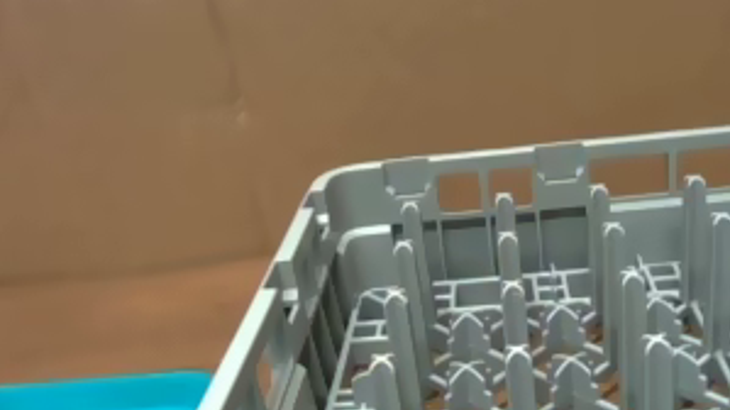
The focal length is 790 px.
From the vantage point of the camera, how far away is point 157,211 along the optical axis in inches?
25.10

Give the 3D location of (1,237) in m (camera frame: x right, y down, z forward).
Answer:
(-0.289, 0.028, 0.659)

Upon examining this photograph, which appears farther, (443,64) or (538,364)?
(443,64)

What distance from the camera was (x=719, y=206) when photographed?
459 millimetres

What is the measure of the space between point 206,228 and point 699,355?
38.7 cm

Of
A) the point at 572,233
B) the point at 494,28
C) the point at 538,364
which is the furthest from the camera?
the point at 494,28

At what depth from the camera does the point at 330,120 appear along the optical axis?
0.596 metres

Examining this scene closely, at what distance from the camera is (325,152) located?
60.6 cm

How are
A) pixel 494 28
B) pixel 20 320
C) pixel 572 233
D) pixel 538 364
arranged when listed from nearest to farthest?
pixel 538 364, pixel 572 233, pixel 494 28, pixel 20 320

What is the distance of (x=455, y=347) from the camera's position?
44.0cm

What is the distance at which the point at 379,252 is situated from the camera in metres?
0.502

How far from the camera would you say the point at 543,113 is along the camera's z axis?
579mm

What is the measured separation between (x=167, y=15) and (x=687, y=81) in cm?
37.4

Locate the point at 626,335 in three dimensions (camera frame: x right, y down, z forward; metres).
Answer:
(0.129, 0.064, 0.376)

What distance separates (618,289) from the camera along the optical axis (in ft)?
1.376

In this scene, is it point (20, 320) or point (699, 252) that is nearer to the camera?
point (699, 252)

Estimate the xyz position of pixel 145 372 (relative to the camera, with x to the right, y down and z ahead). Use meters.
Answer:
(-0.138, 0.107, 0.511)

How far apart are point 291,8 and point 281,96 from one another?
0.063m

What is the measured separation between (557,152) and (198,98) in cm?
27.1

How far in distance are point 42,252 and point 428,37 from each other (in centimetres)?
35.5

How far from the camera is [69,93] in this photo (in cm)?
60.7

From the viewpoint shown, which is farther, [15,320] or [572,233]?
[15,320]

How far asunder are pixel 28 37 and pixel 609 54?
41.5cm
